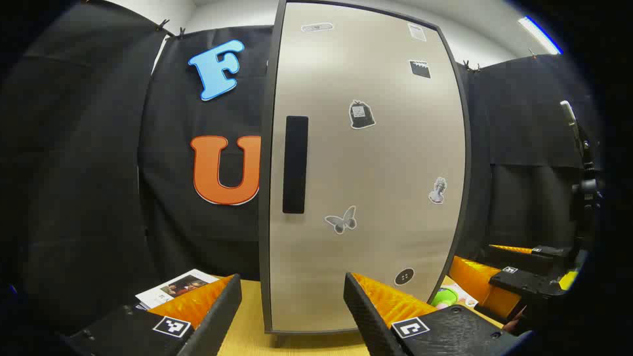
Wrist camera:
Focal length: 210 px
How far away from the viewer does the booklet at 176,286 sit?
A) 133.1 centimetres
B) 73.4 centimetres
C) 40.5 centimetres
D) 241.4 centimetres
C
distance camera the surface at 229,55
A) 151.5 centimetres
B) 71.0 centimetres
C) 33.3 centimetres
D) 323.4 centimetres
B
nearer the camera? the surface at 401,259 or the surface at 246,170
A) the surface at 401,259
B) the surface at 246,170
A
The booklet at 176,286 is how far from the surface at 338,147?
A) 57.1 centimetres
B) 30.8 centimetres
C) 196.5 centimetres
D) 106.0 centimetres
A
Judge whether the surface at 452,144 lies more than 50 centimetres away from the camera.
A) Yes
B) No
B
